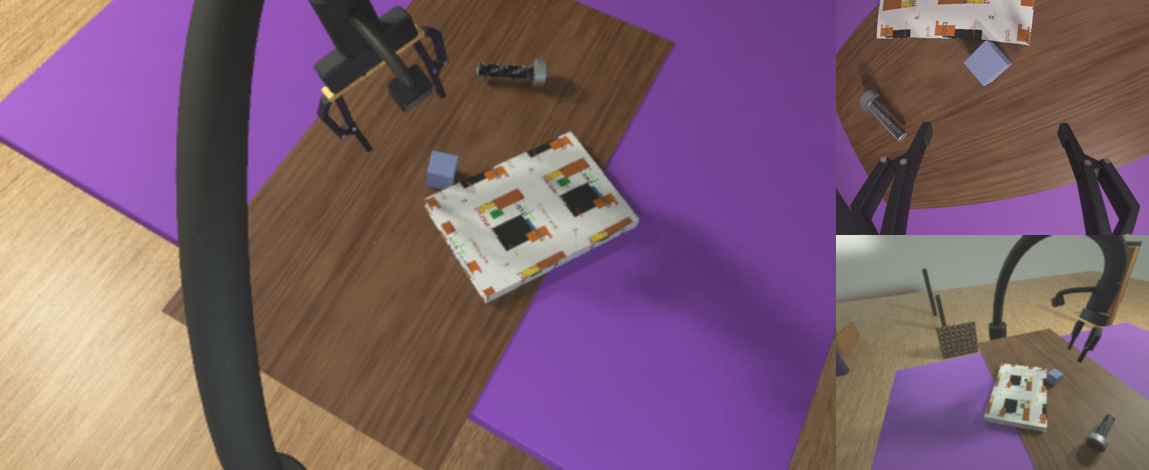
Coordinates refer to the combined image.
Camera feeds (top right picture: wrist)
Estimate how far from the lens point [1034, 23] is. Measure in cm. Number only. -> 19.0
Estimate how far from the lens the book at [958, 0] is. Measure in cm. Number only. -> 18.7
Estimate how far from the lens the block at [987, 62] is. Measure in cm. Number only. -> 18.5
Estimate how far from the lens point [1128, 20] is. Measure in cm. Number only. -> 15.8
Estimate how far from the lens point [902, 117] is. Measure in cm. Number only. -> 27.9
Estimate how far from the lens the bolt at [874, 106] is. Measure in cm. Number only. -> 25.7
